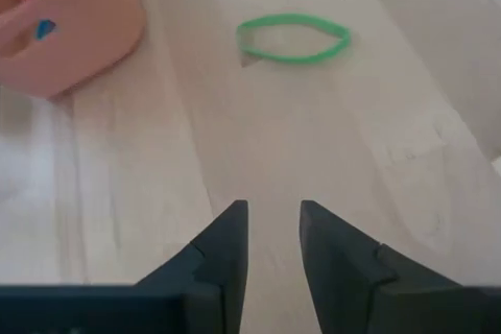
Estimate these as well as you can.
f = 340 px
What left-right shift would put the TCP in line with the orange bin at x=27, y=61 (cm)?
left by 16.2 centimeters
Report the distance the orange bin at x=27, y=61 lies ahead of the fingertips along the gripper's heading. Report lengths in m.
0.148 meters
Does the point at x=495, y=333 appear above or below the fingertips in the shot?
below
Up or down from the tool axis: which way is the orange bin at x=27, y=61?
up
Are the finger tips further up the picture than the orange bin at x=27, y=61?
no
